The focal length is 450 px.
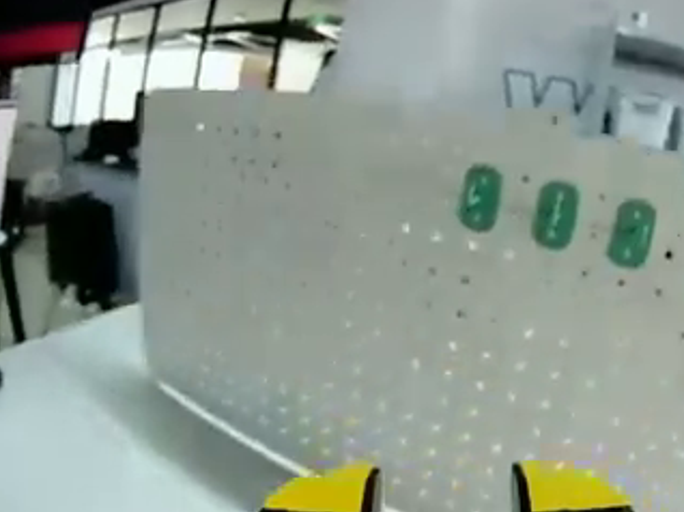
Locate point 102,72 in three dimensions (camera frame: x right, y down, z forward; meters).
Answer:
(-3.028, -2.140, 4.675)

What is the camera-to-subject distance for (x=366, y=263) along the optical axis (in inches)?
13.74

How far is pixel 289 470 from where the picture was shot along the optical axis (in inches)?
17.61

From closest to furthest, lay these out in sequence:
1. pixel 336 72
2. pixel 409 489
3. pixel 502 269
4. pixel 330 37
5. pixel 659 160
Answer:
pixel 659 160, pixel 502 269, pixel 409 489, pixel 336 72, pixel 330 37

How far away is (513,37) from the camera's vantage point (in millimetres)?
2436

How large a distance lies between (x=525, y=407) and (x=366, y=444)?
15.4cm

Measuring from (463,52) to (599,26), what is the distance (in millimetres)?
871

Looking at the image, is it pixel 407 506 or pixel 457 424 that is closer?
pixel 457 424

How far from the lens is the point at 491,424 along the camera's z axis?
0.318 meters

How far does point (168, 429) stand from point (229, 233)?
24.9 cm

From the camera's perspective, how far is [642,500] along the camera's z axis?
0.856 ft

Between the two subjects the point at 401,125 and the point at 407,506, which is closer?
the point at 401,125

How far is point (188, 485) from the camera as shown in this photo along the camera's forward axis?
0.405 meters

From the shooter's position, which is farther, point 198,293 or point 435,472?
point 198,293

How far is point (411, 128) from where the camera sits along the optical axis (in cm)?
30.9

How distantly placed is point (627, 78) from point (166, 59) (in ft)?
15.025

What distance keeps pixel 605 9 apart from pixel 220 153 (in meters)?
2.713

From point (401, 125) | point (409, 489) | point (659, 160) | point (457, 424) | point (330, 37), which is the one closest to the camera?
point (659, 160)

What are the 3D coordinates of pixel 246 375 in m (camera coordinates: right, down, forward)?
(-0.102, 0.121, 0.455)

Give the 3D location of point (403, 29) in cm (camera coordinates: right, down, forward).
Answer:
(32.1, -139.4, 254.4)

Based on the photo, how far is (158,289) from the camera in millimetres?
515

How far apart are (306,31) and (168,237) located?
3755 millimetres

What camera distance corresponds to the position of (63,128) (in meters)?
4.339
